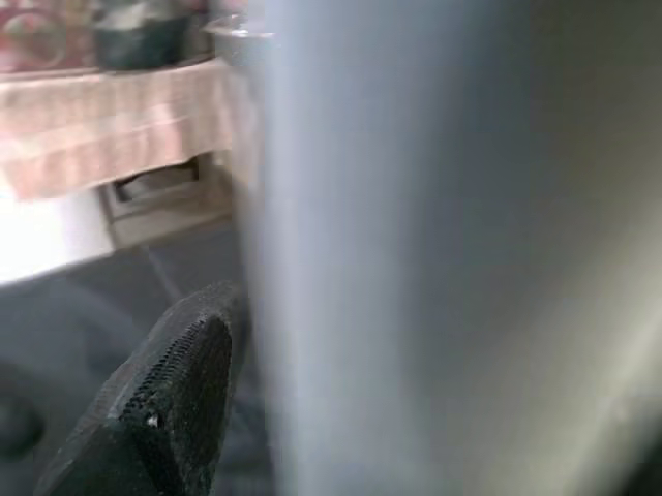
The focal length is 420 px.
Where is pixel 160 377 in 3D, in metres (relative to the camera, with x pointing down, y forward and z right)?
(0.021, 0.064, -0.026)

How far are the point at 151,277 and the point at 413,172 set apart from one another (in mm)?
279

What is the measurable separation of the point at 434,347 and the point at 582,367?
2.5cm

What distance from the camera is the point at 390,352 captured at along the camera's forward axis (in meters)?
0.065

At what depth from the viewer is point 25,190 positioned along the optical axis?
877 millimetres

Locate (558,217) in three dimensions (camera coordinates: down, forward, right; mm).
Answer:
(-3, 55, 30)

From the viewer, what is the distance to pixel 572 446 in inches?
2.85

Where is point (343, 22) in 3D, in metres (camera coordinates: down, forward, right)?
(-0.023, 0.044, 0.001)

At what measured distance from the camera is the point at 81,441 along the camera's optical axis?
55mm

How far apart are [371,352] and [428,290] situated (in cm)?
1.4

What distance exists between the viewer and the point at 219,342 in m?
0.077

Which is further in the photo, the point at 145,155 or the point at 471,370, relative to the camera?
the point at 145,155

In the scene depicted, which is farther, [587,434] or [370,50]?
[587,434]

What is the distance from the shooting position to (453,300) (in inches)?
2.39

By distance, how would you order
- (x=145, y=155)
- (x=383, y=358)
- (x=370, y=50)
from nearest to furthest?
(x=370, y=50) → (x=383, y=358) → (x=145, y=155)

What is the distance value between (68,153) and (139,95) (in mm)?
196

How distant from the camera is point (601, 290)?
0.199 feet

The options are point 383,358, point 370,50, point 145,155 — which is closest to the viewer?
point 370,50

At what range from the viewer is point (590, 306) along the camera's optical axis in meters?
0.062

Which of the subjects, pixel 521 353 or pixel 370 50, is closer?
pixel 370 50

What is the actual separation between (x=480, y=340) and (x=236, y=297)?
4.7cm

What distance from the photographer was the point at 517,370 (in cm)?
6.8
